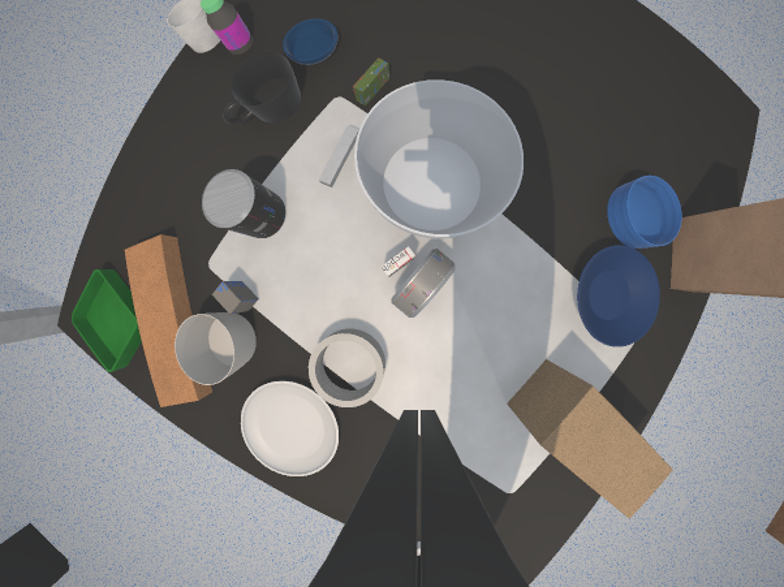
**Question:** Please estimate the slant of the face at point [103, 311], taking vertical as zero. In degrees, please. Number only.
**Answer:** 90

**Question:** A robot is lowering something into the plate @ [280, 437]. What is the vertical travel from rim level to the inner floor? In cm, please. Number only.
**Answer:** 1.4

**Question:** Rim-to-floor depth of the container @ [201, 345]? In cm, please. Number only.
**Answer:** 8.2

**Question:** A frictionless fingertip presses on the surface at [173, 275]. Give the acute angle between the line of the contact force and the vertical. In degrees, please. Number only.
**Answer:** 89

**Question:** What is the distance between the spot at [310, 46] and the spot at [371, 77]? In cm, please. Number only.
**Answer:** 13.8

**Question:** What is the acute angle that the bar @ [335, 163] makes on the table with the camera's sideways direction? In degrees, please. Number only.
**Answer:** 65

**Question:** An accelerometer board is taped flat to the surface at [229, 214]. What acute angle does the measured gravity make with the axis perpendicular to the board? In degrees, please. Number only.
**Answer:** 1

